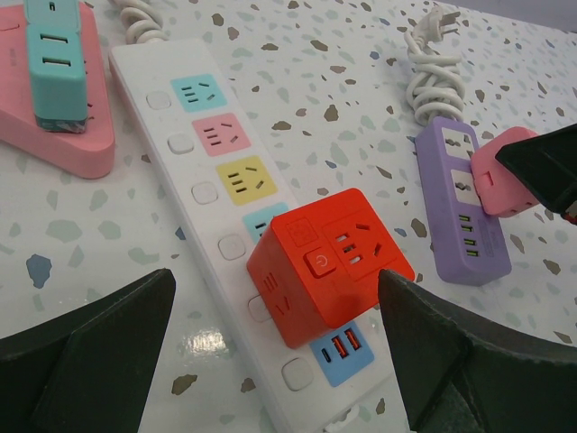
Q: If the purple power strip at 471,256 is tapped gently on its right side as the camera sees it, so it shifts a bit, are the teal adapter at 57,69 and the purple power strip at 471,256 further apart or closer together afterwards?
A: closer together
Q: To give the teal adapter at 57,69 more sideways clearance from the purple power strip at 471,256, which way should the teal adapter at 57,69 be slid in the image, right or left?
A: left
Q: Relative to the long white power strip at 217,170, which way, left or right in the camera view, is the gripper's sideways misalignment?
A: right
Q: Is the claim 'the purple power strip at 471,256 is nearer the camera than the teal adapter at 57,69' true?
A: no
